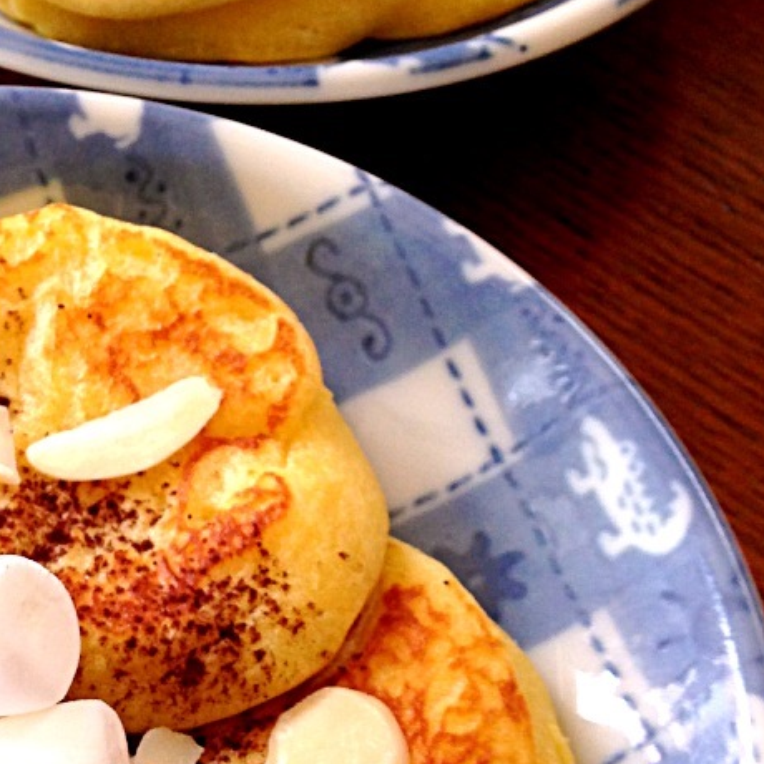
Tell me the distance from the viewpoint to the sliced almond @ (128,435).
Answer: 26.5 centimetres
